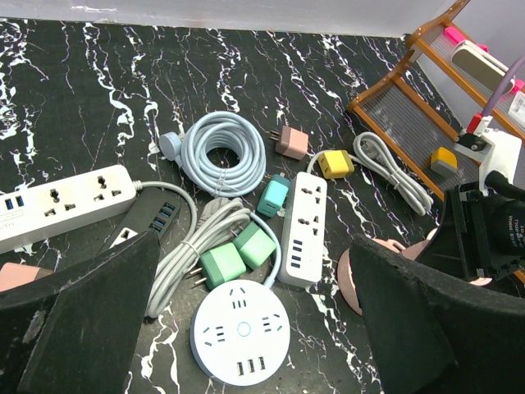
Which way should a virtual pan shift the view, left or right, so that the black USB strip drifts toward the centre?
left
To push the black USB strip aside, should the gripper travel along the right or left part of the frame?
left
